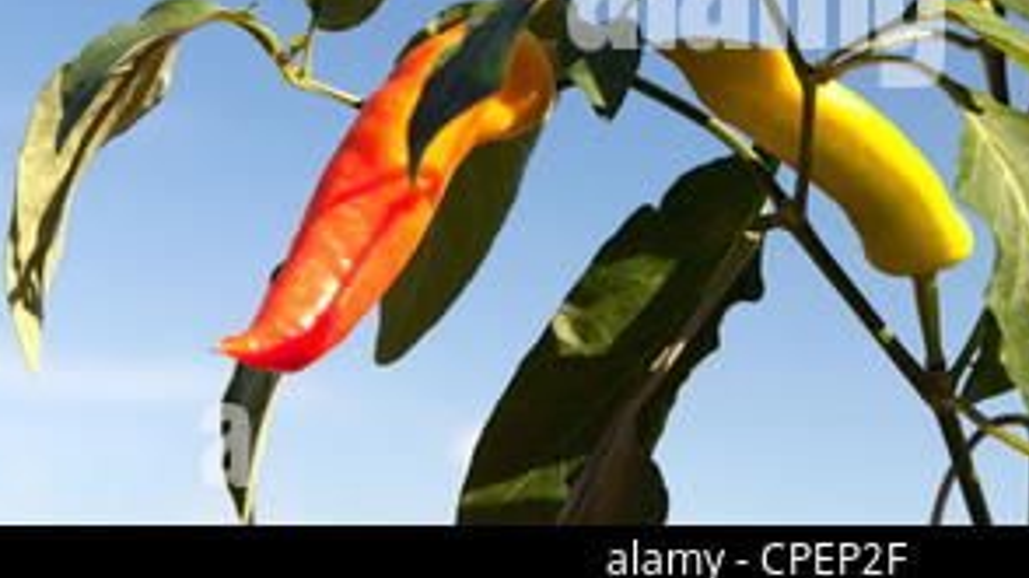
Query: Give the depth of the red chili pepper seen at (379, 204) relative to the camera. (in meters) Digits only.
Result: 0.596
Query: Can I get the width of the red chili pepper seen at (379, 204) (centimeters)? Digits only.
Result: 2.6
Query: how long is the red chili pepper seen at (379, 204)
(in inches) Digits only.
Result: 3.9
